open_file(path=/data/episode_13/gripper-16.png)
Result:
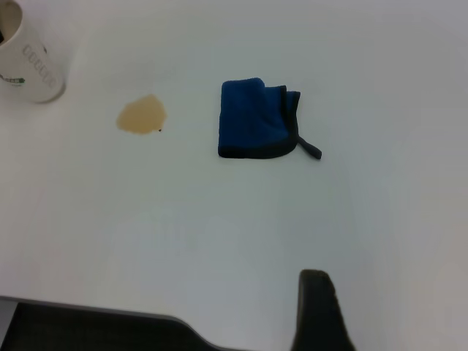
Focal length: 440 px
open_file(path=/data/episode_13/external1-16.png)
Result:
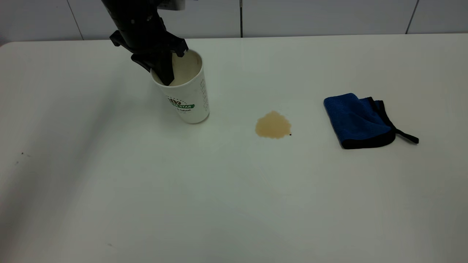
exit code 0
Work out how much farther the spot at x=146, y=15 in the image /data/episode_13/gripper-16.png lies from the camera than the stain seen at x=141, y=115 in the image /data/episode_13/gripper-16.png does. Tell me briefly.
112 mm more distance.

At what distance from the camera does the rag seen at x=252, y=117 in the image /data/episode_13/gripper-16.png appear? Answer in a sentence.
It's roughly 593 mm from the lens.

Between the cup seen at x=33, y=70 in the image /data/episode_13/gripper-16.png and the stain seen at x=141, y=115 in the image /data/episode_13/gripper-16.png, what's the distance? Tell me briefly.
About 146 mm, straight-line.

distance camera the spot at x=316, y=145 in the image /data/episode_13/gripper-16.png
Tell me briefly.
About 579 mm.

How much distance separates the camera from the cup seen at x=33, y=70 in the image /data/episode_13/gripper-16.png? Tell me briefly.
Close to 575 mm.

